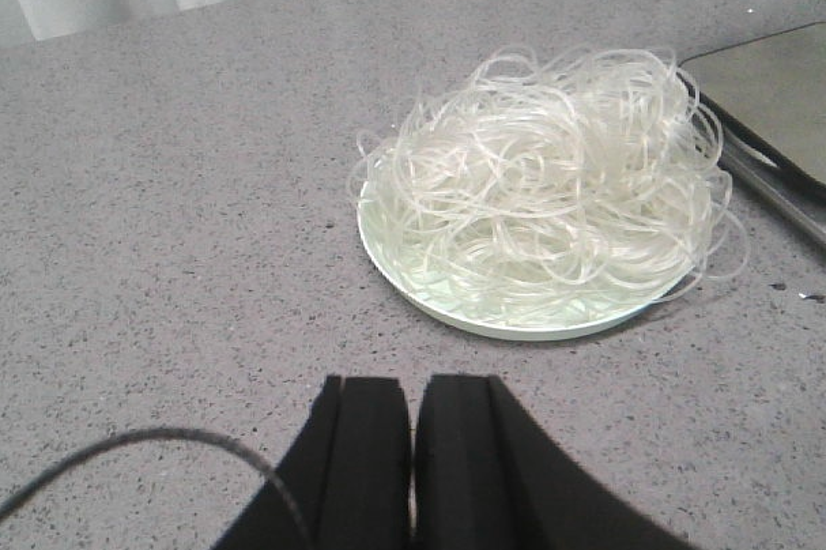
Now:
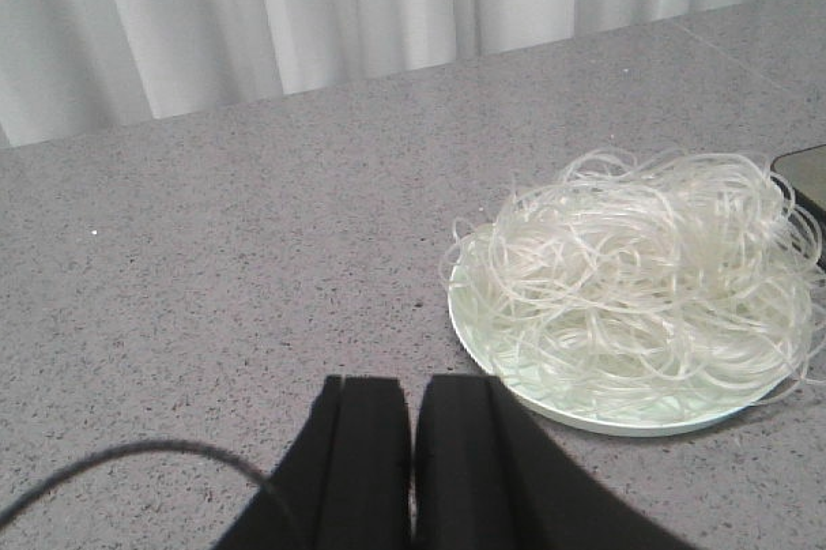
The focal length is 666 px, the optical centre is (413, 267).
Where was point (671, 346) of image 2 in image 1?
[575, 249]
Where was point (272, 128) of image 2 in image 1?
[168, 47]
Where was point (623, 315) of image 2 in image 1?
[529, 221]
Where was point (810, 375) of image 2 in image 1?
[710, 272]
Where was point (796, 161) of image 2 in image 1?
[701, 64]
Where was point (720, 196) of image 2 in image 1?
[625, 96]
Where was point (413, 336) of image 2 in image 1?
[324, 258]
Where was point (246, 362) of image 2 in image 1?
[147, 293]
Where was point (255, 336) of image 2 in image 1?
[155, 267]
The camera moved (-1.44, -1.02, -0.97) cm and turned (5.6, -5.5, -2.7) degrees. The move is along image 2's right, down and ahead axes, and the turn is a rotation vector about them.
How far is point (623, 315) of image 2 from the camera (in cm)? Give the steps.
Same point in image 1: (529, 221)
Lens distortion: small
Without the rotation = (529, 221) rotated by (-5.6, 5.5, 2.7) degrees = (597, 293)
Parallax in x = 597 - 623 = -26 px
Pixels from centre = 597 - 413 = 184 px
Depth = (focal length * move right - pixels from centre * move ahead) / parallax = (666 * (-1.44) - 184 * (-0.97)) / (-26) = (-959.04 - (-178.48)) / (-26) = -780.56 / (-26) = 30.0 cm
